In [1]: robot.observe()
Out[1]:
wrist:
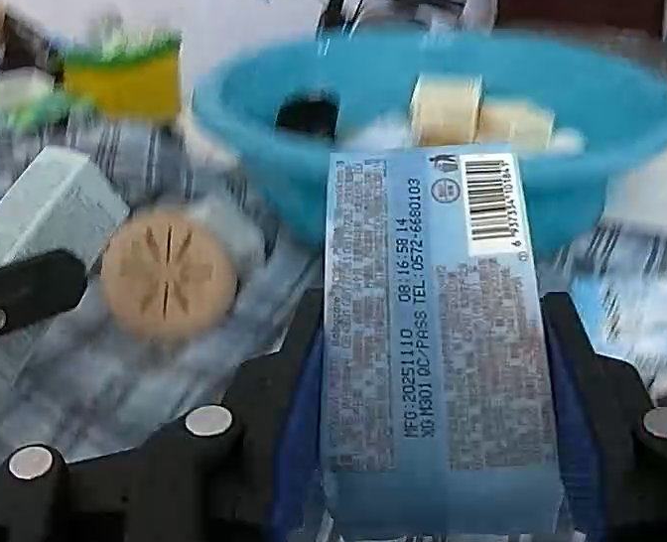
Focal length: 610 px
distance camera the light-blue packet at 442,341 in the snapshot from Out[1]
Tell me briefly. The camera is 0.114 m from the light-blue packet at 442,341 in the snapshot from Out[1].
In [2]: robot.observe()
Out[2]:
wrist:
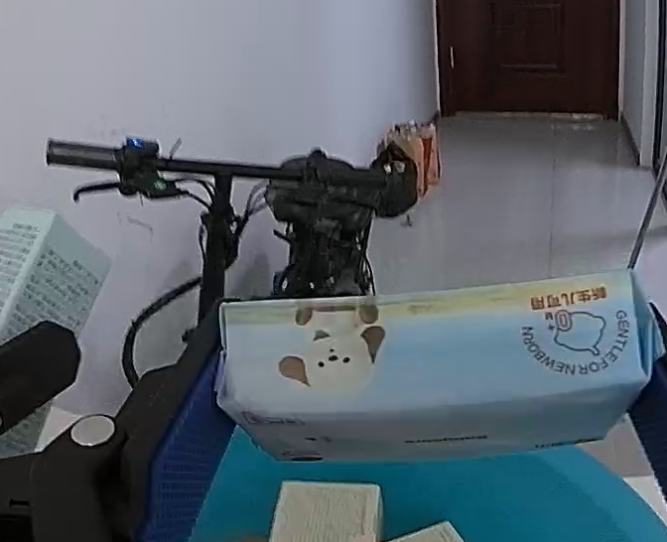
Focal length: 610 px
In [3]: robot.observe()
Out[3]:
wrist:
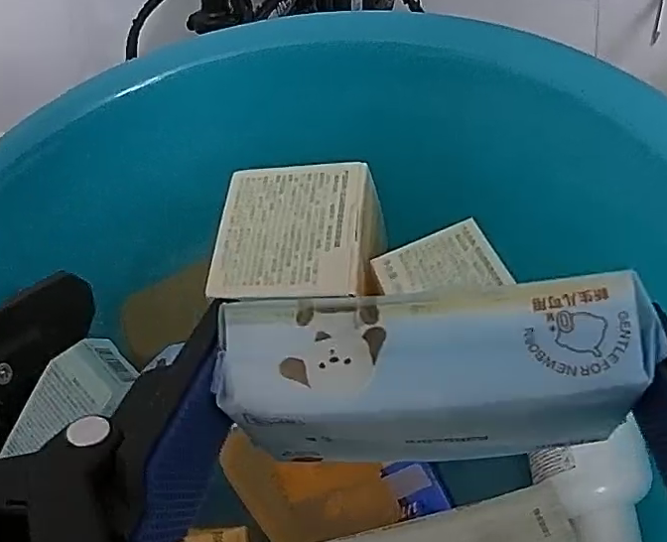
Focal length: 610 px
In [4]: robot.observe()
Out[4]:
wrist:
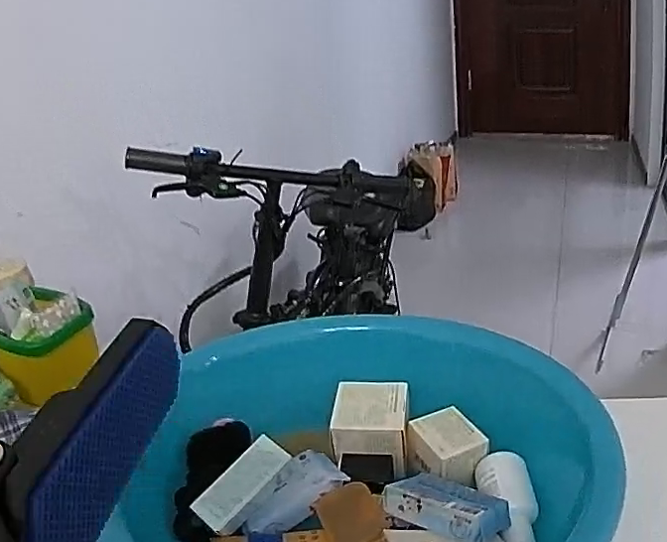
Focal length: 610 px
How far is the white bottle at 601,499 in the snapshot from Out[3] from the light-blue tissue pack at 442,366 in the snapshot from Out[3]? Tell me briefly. They're about 0.112 m apart.
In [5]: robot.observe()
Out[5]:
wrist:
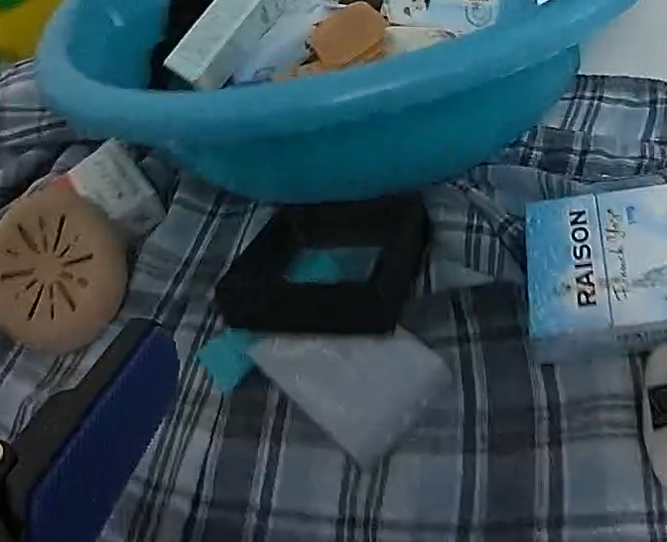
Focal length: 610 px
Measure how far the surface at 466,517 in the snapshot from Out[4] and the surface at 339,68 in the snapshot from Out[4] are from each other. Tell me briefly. approx 1.980 m
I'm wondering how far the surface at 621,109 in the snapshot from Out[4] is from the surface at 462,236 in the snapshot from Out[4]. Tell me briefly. Close to 1.903 m.
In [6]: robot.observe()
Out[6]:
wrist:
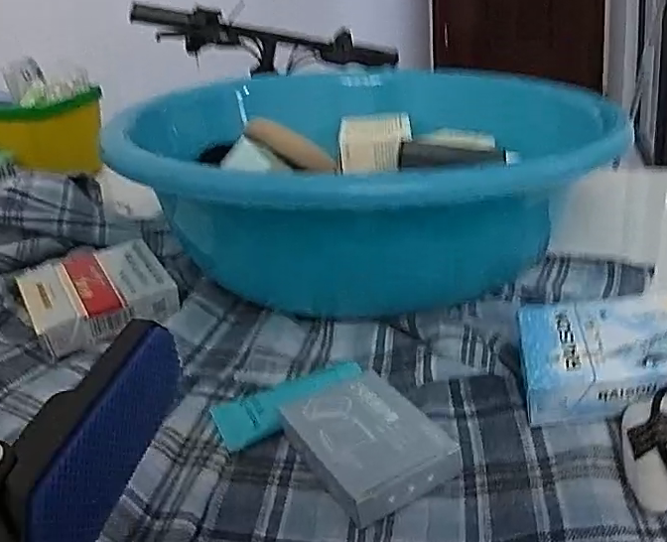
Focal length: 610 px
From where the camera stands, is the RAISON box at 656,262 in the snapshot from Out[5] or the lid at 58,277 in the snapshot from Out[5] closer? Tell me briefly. Should be the RAISON box.
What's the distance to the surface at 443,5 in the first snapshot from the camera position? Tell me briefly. Somewhere near 1.015 m.
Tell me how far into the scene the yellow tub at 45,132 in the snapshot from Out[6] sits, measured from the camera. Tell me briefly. Approximately 0.546 m.
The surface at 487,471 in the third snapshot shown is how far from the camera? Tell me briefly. Maybe 0.211 m.
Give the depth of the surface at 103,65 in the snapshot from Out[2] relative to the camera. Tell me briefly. It's roughly 1.063 m from the lens.
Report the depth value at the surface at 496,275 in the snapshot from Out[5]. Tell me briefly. 0.231 m.
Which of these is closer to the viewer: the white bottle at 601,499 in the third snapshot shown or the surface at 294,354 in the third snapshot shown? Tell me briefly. The surface at 294,354 in the third snapshot shown is closer.
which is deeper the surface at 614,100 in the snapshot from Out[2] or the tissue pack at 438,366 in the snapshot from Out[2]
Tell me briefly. That's the surface at 614,100 in the snapshot from Out[2].
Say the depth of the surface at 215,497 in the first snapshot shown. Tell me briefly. It's roughly 0.077 m from the lens.
